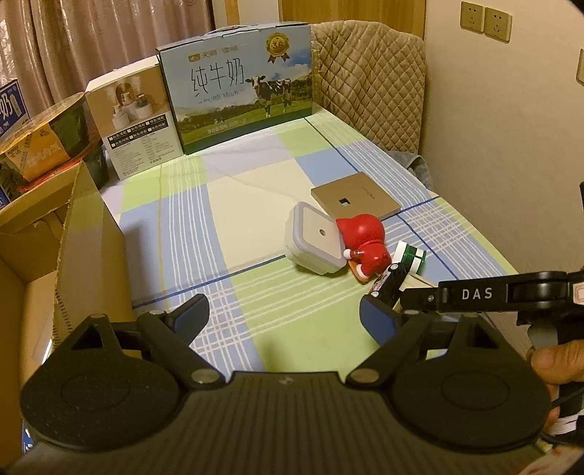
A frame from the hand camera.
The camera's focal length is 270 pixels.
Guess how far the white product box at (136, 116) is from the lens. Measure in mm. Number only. 372
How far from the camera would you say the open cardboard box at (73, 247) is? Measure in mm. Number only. 165
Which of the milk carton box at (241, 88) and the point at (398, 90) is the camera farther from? point at (398, 90)
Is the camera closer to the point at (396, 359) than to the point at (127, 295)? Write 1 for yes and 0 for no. 1
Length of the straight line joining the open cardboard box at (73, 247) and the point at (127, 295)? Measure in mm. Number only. 113
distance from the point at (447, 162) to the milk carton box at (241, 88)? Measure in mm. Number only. 737
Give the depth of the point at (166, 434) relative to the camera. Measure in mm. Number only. 39
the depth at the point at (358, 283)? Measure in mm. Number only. 270
